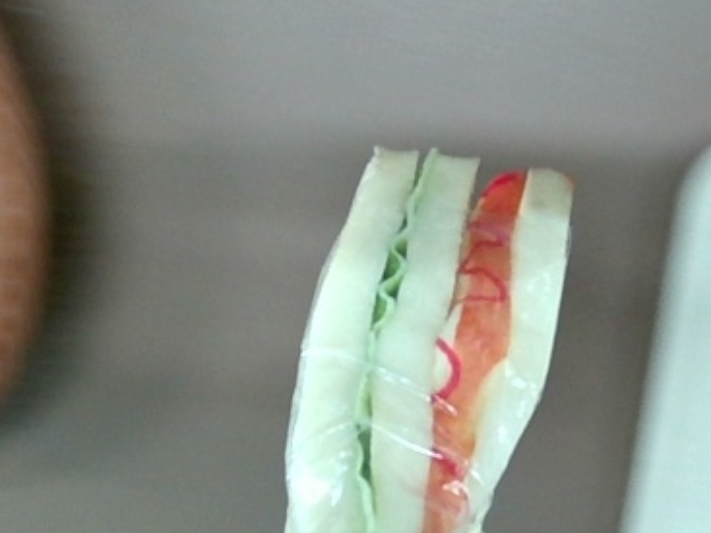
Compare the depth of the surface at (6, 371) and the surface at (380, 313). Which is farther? the surface at (6, 371)
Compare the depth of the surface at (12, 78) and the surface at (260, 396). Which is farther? the surface at (260, 396)
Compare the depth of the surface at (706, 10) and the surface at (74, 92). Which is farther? the surface at (74, 92)
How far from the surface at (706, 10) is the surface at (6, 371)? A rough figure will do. 29 centimeters
